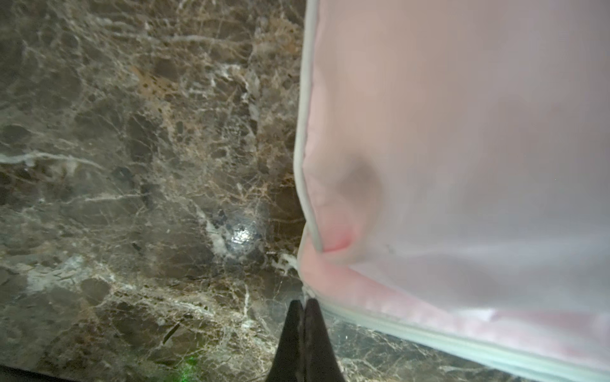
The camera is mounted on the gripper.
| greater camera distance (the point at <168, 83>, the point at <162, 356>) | The point at <162, 356> |
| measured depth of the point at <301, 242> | 12 cm |
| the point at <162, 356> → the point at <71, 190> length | 10 cm |
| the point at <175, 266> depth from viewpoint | 12 cm |
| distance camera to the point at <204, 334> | 13 cm |
